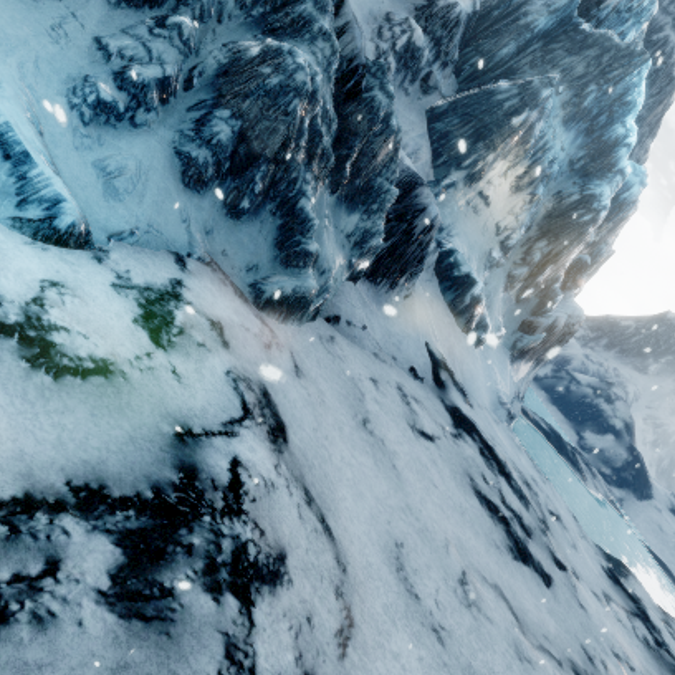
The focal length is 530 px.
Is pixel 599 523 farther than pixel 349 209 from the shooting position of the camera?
Yes

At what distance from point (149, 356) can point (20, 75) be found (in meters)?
3.69

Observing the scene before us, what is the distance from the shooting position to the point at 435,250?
18144 millimetres

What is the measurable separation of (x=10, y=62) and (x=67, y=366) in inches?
154

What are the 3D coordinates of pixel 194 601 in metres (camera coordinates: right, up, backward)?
(-1.06, -1.96, -4.04)

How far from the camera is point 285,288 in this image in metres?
8.93

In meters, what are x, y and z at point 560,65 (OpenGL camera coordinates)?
(9.79, 11.98, -22.60)

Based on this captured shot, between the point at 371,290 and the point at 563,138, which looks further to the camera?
the point at 563,138

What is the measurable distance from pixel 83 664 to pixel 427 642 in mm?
4362

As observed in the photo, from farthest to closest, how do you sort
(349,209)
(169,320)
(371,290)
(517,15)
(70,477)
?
(517,15), (371,290), (349,209), (169,320), (70,477)

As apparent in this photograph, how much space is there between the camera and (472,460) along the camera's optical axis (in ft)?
40.7

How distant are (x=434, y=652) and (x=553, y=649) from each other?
423cm

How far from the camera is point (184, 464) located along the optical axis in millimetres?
4920

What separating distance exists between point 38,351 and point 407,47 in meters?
18.4

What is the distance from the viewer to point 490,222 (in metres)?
21.7

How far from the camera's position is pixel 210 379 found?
6015 millimetres

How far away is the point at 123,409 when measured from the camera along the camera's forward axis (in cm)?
490

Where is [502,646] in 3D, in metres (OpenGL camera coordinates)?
(2.37, -4.41, -7.65)

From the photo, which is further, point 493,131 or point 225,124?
point 493,131

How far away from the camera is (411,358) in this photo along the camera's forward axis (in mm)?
14199

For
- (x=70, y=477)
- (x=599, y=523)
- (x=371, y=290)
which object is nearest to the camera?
(x=70, y=477)

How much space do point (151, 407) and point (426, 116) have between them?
18855 millimetres

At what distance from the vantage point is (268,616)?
4438 mm
